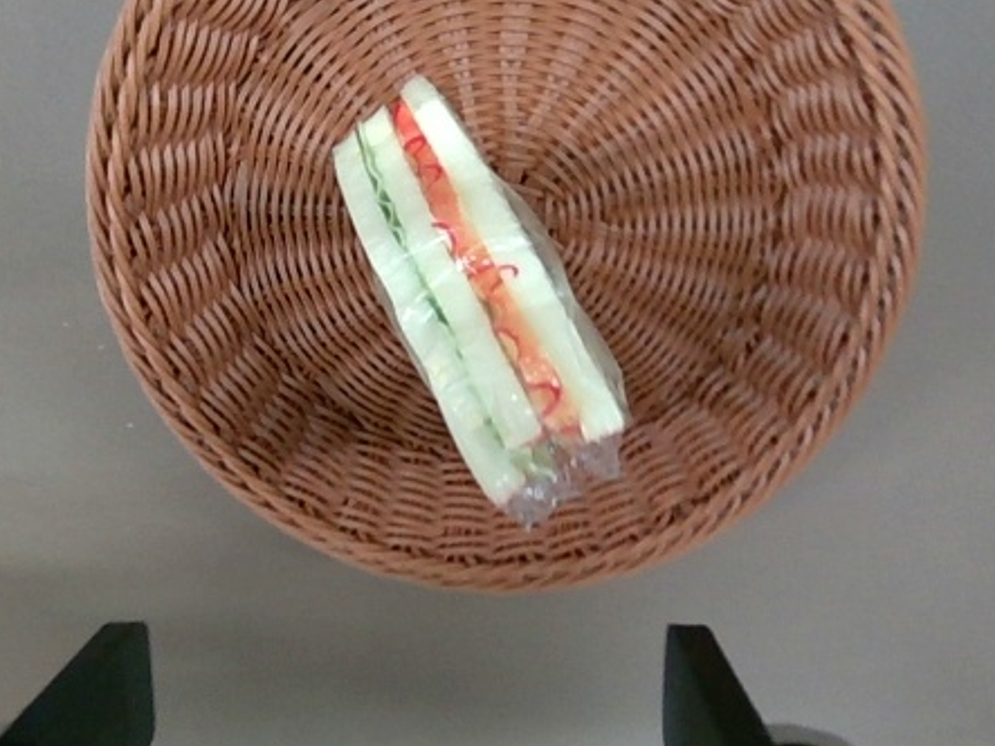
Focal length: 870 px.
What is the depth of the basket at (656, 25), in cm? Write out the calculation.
True size ~ 28.6 cm
Edges: (88, 198), (922, 198)
Size in the image = 922 - 88 = 834 px
Depth = focal length * true size / size in the image = 870 * 28.6 / 834 = 29.8 cm
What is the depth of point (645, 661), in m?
0.439
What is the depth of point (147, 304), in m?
0.321
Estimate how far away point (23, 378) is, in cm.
38.6
